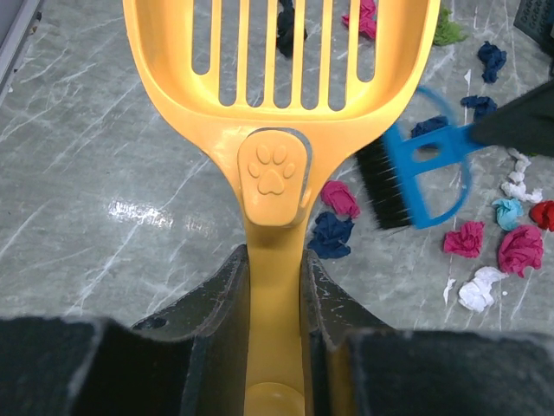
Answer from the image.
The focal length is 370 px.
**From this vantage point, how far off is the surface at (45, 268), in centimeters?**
~34.4 cm.

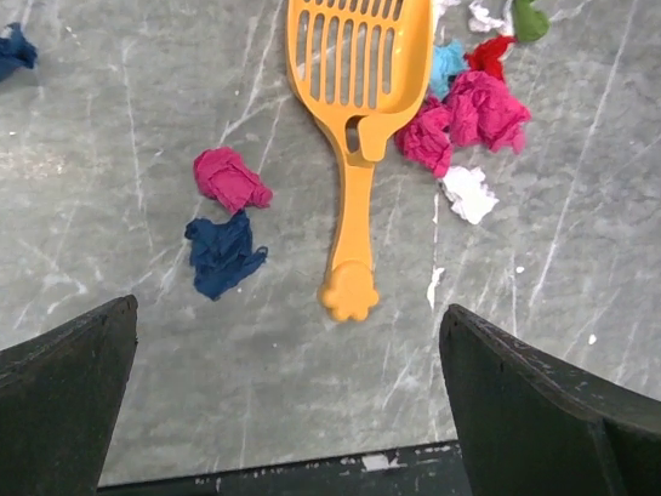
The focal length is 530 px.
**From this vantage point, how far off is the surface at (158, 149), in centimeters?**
~31.3 cm.

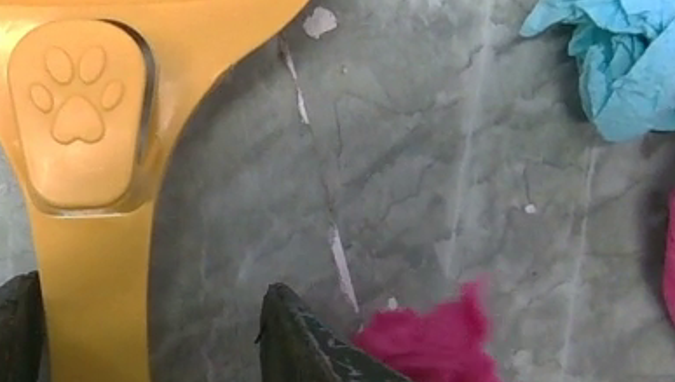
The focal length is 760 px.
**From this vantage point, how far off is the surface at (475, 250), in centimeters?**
~17.0 cm.

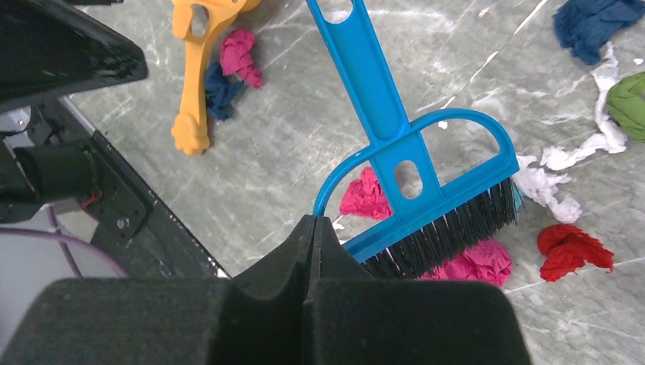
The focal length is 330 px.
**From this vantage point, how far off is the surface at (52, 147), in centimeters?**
~34.8 cm.

